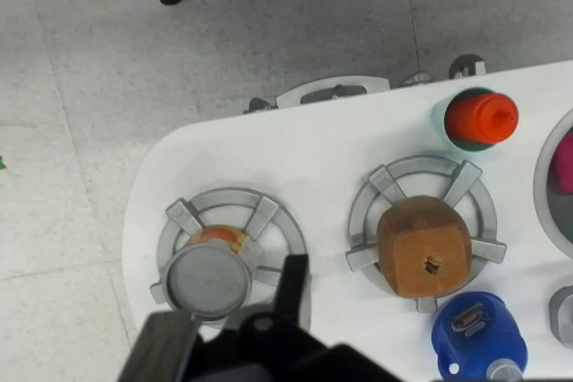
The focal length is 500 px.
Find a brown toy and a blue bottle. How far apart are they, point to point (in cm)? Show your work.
Brown toy: at (419, 243), depth ~ 39.0 cm
Blue bottle: at (479, 336), depth ~ 39.9 cm
Offset in the image plane ~ 8.8 cm
Depth offset = 39.9 - 39.0 = 0.9 cm
Straight-line distance = sqrt(offset in the image plane**2 + depth offset**2) = sqrt(8.8**2 + 0.9**2) = 8.8 cm
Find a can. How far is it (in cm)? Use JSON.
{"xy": [207, 282], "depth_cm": 38.1}
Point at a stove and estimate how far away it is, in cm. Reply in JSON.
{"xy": [304, 157], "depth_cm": 44.5}
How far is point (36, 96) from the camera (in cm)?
86.3
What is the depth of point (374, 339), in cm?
48.9
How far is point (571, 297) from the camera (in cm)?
46.1
